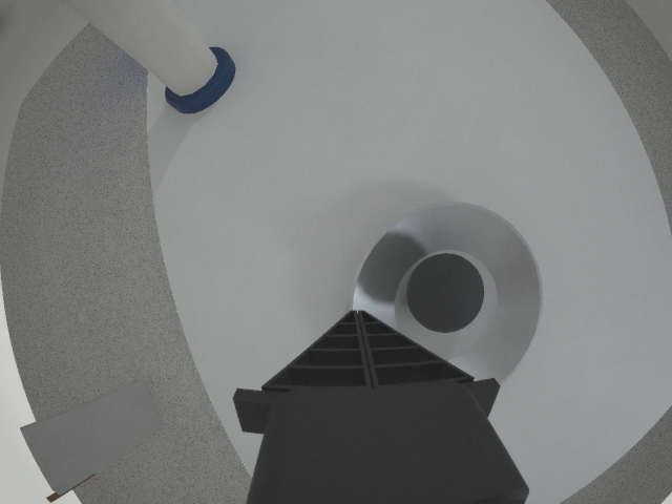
In the depth comparison of the plate at column 498, row 268 and the ball at column 445, row 293, the closer one is the ball.
The range from the camera to the spot at column 208, row 244 is 9.6 inches.
Measured point to point, the plate at column 498, row 268 and the ball at column 445, row 293 are 3.3 inches apart.
Straight-line distance, the spot at column 208, row 244 to the spot at column 547, row 97: 15.6 inches.
For the spot at column 131, row 323 versus the spot at column 184, row 289, closer to the camera is the spot at column 184, row 289.
The z-distance from the camera to the spot at column 476, row 369 is 7.7 inches.
As far as I can tell, the spot at column 277, row 243 is 9.2 inches from the camera.
